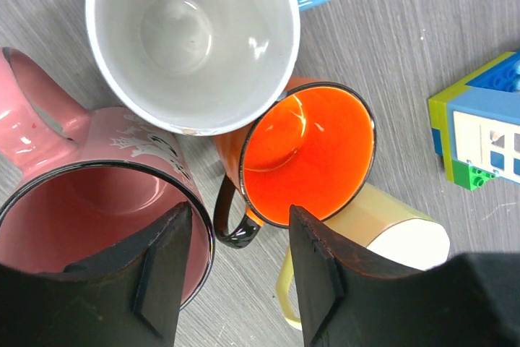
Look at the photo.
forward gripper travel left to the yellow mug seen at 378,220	1.6 cm.
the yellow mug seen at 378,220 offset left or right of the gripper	Right by 8.2 cm.
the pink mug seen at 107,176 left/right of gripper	Left.
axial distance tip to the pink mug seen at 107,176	5.3 cm.
